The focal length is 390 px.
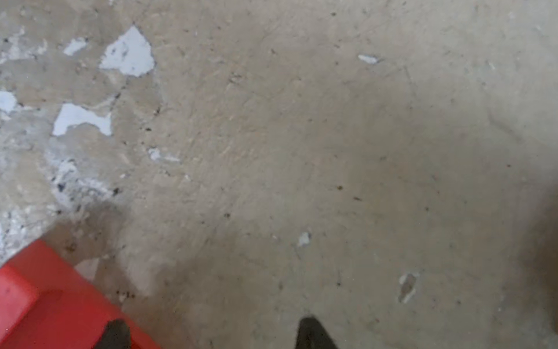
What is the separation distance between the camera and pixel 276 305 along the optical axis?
0.125 meters

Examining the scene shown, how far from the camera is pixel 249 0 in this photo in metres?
0.120

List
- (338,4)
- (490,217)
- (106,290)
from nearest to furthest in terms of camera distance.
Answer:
1. (106,290)
2. (338,4)
3. (490,217)

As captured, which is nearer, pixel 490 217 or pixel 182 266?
pixel 182 266

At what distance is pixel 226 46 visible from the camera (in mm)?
118

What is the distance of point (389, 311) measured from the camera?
0.138m

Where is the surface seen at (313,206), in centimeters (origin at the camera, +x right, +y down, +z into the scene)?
(1.0, 0.9, 12.9)

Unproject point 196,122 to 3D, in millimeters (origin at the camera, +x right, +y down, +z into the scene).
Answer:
(-25, -15, 115)

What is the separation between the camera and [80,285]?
9.9 cm

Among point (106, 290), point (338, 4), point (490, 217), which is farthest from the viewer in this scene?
point (490, 217)

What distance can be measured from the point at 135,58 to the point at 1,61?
3.7 cm

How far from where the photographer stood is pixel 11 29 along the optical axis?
0.096m

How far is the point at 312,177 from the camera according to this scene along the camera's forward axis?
0.128 m

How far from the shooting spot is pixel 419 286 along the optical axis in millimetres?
142

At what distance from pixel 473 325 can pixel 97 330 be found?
11.9 centimetres

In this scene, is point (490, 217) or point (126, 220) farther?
point (490, 217)

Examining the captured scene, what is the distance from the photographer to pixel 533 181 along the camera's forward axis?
0.518 ft

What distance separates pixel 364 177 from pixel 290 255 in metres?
0.034

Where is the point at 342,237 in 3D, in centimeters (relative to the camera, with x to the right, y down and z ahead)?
(1.9, 1.8, 13.2)

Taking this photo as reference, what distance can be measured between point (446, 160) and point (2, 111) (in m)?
0.141

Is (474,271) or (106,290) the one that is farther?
(474,271)

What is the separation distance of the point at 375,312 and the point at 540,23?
11.7 centimetres

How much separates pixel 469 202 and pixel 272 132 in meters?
0.073
